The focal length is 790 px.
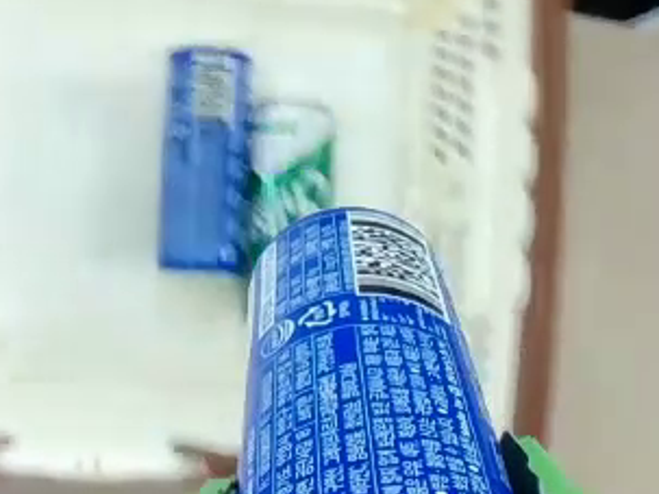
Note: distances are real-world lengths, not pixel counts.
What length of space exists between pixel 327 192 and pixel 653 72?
0.277 metres

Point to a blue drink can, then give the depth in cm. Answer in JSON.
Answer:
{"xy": [366, 453], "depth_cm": 11.7}

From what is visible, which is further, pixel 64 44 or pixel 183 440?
pixel 64 44

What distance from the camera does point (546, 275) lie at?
1.077 ft

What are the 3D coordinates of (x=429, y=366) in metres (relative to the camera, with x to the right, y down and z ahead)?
(0.018, 0.021, 0.139)

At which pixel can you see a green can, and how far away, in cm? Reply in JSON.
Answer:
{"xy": [290, 170], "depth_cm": 45.6}

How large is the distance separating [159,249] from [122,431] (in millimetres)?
141

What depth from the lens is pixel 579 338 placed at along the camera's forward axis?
548mm

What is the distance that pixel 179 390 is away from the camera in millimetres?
441

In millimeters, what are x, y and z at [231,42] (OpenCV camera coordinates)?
(-62, -130, 489)

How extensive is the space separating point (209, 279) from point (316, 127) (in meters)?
0.119

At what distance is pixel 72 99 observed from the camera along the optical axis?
1.548ft

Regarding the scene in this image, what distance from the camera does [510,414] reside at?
33.5 centimetres

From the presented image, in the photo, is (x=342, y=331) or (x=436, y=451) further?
(x=342, y=331)

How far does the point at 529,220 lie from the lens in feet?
1.081

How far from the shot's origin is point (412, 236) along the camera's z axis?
0.186 metres

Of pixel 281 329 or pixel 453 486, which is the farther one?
pixel 281 329

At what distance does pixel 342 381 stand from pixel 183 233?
0.327 metres

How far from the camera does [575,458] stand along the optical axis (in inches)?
21.71
